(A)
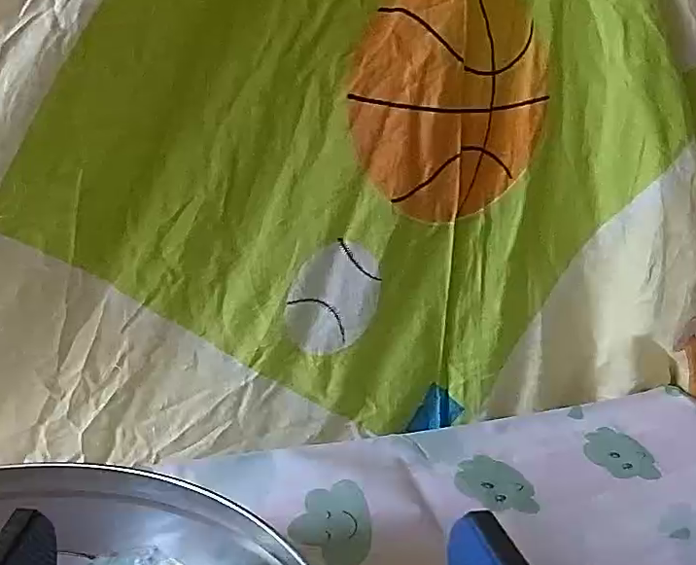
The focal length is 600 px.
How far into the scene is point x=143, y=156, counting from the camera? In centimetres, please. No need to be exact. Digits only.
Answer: 33
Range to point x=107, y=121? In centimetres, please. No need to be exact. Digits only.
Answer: 31
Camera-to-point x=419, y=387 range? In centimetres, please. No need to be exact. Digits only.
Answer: 40
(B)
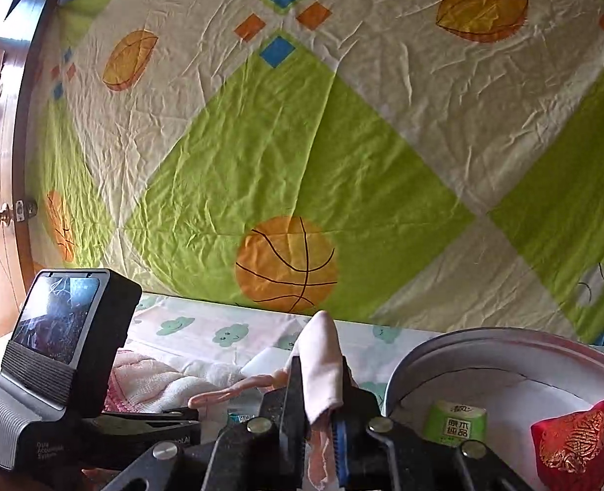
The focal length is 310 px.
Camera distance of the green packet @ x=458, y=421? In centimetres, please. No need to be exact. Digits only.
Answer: 18
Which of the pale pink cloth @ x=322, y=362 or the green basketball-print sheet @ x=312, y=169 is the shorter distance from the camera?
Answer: pale pink cloth
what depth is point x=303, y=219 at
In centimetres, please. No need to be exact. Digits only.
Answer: 39
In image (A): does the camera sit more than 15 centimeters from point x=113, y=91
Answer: yes
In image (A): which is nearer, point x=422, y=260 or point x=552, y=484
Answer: point x=552, y=484
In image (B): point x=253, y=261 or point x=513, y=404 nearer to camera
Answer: point x=513, y=404
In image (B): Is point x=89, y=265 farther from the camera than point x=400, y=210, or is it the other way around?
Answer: point x=89, y=265
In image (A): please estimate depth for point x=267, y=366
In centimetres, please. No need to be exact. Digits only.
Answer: 37
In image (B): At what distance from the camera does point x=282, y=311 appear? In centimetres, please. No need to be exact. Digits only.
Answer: 45
